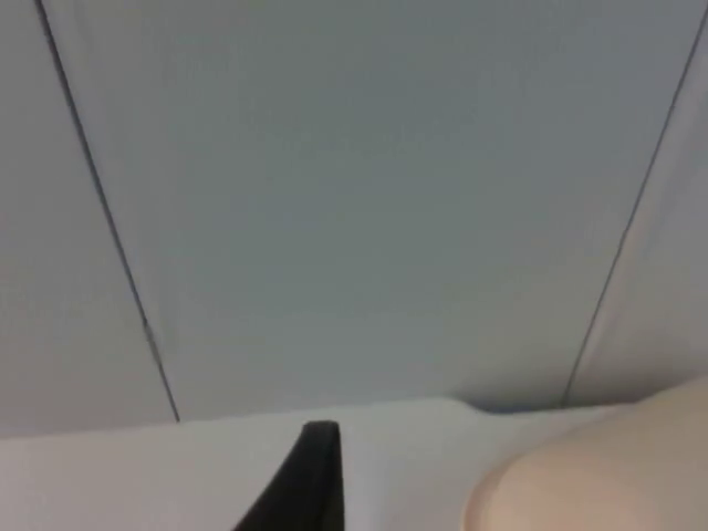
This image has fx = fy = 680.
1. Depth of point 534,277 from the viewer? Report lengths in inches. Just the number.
22.7
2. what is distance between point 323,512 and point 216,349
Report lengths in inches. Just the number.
20.2
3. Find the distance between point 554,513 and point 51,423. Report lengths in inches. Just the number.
18.4
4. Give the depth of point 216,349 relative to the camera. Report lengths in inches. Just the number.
23.1
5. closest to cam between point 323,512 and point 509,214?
point 323,512
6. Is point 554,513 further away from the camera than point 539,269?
no
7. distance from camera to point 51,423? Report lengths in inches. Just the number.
25.0
